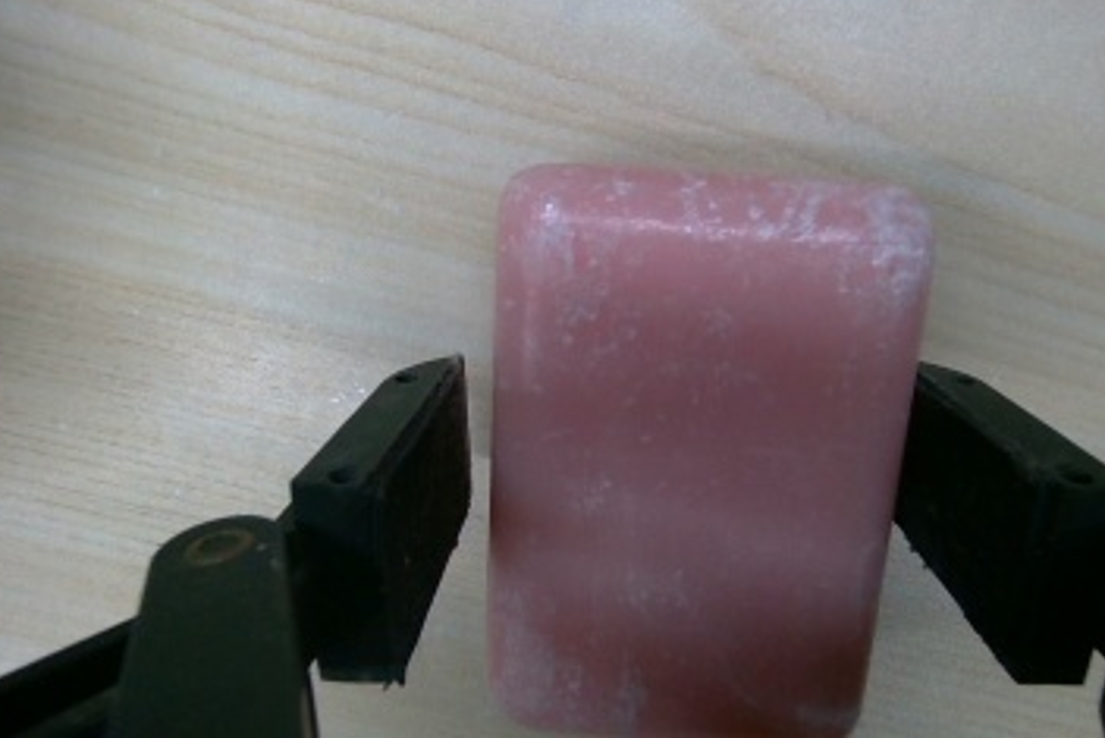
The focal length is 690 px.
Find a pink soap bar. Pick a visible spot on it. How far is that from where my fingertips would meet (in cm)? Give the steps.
Where the fingertips would meet: at (671, 400), depth ≈ 11.2 cm
Pink soap bar: at (714, 296), depth ≈ 7.0 cm
Ahead = object depth − fingertip depth = 7.0 − 11.2 = -4.2 cm
Right of the fingertips ≈ 0.1 cm
Down from the fingertips ≈ -1.3 cm
Distance = √(ahead² + right² + down²) = √((-4.2)² + 0.1² + (-1.3)²) = 4.4 cm
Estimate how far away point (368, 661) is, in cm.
6.8
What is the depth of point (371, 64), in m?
0.105
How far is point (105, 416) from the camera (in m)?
0.118
